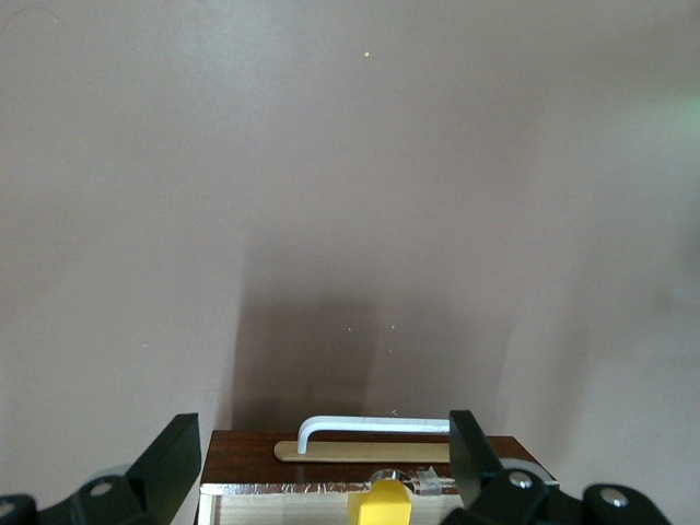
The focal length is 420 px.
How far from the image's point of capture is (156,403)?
0.498 m

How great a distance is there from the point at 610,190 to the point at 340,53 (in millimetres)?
382

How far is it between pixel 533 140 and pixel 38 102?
53.3 centimetres

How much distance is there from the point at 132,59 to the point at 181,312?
0.266 meters

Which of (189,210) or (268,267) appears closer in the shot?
(189,210)

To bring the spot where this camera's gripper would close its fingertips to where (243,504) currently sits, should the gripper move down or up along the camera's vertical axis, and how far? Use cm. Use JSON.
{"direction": "down", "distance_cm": 17.3}

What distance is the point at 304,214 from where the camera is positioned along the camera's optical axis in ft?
1.577

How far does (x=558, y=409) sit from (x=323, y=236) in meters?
0.429

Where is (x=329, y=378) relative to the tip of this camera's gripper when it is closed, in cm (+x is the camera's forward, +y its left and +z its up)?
(36.8, 1.8, -8.4)

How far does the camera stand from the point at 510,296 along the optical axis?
553 mm

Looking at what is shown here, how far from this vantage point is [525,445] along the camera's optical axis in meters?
0.613

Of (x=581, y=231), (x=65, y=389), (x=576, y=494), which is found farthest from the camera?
(x=576, y=494)

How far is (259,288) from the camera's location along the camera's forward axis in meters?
0.490

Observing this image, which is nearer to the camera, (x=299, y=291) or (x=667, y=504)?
(x=299, y=291)

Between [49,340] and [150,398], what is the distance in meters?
0.125

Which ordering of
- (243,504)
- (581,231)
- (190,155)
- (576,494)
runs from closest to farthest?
(243,504) < (190,155) < (581,231) < (576,494)

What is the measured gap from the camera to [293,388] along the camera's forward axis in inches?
20.70

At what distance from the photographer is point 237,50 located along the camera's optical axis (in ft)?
1.411

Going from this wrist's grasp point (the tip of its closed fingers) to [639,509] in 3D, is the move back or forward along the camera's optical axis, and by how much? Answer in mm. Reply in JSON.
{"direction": "back", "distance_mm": 73}

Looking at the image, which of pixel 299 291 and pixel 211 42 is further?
pixel 299 291

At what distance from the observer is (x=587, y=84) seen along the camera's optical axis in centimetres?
50.5

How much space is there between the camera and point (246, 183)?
46.2 cm

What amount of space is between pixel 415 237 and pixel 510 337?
0.197 m

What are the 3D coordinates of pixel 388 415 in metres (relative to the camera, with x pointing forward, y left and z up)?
(0.560, -0.048, -0.200)

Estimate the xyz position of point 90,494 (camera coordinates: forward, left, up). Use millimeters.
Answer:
(100, 63, -55)

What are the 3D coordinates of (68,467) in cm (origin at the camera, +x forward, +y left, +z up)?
(49.6, 33.6, -24.1)

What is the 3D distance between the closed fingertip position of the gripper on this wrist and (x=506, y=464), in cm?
31.8
